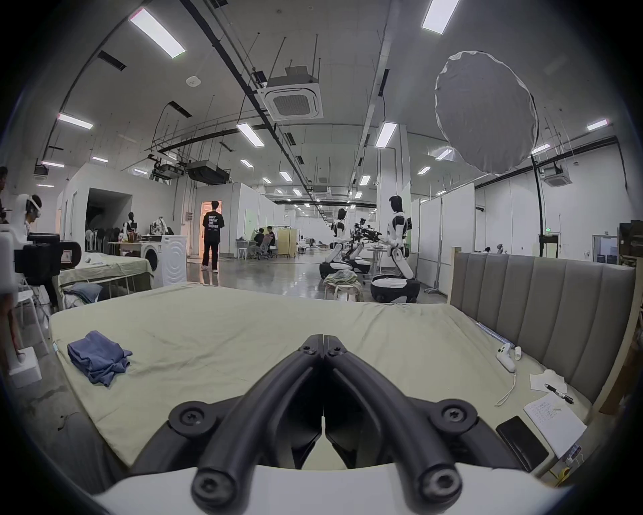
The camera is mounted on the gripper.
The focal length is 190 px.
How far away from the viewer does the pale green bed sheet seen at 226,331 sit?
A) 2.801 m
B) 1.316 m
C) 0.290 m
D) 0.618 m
D
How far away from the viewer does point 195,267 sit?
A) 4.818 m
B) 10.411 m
A
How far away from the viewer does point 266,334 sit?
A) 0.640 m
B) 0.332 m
A
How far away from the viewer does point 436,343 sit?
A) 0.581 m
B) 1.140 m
A
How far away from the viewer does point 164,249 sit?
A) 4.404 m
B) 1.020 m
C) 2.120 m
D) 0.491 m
C
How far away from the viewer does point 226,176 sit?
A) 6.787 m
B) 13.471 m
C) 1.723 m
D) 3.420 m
A
